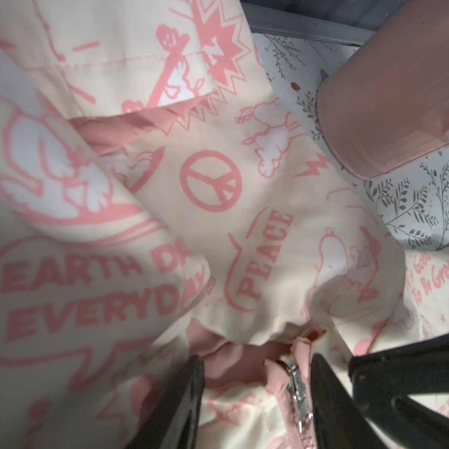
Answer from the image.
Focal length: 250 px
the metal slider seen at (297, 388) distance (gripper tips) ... 30 millimetres.
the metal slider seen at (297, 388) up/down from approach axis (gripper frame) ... 22 millimetres down.
